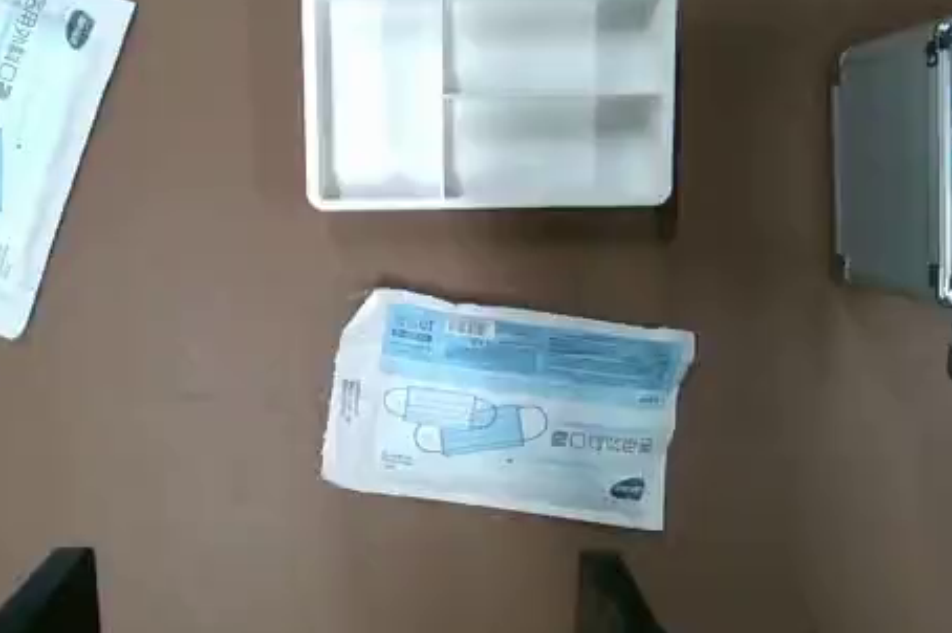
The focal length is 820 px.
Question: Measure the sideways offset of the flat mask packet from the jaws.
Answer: 8.6 cm right, approximately.

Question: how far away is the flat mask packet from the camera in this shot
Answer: It's roughly 56.0 cm from the lens.

